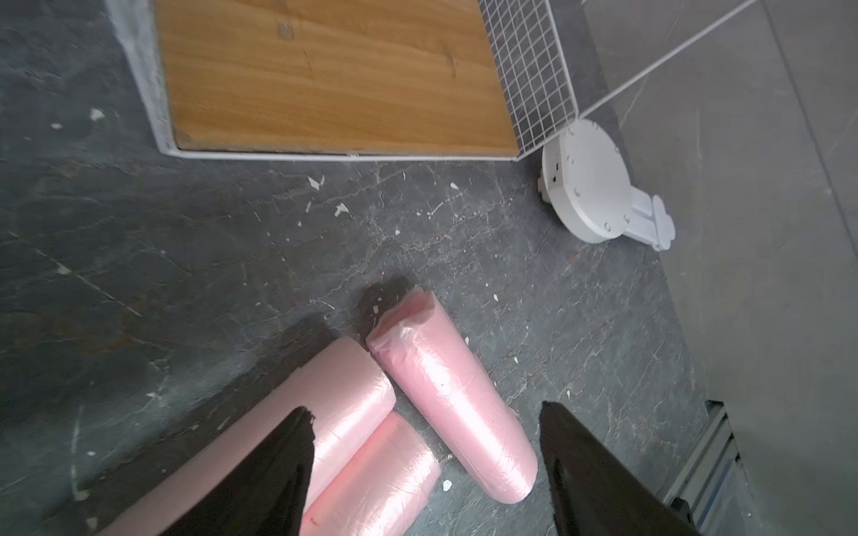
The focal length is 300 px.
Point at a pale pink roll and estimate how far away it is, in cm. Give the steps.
Location: (415, 341)
Endpoints: (430, 424), (488, 377)
Apparent size = √((488 − 430)² + (424 − 377)²) = 75 px
Actual size ≈ 4.8 cm
Distance from the camera = focal length × actual size / apparent size = 300 × 4.8 / 75 = 19.2 cm
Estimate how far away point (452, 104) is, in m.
0.284
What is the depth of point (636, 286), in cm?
42.0
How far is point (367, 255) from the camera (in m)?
0.221
